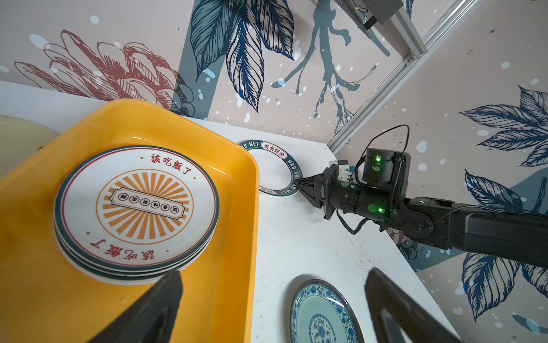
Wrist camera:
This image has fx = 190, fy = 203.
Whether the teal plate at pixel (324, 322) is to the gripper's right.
yes

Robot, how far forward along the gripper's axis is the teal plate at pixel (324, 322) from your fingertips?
11.7 centimetres

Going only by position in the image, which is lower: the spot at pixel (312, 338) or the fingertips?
the spot at pixel (312, 338)

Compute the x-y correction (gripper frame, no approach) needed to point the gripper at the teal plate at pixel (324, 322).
8.8 centimetres to the right; 27.3 centimetres down

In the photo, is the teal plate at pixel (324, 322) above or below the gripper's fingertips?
below

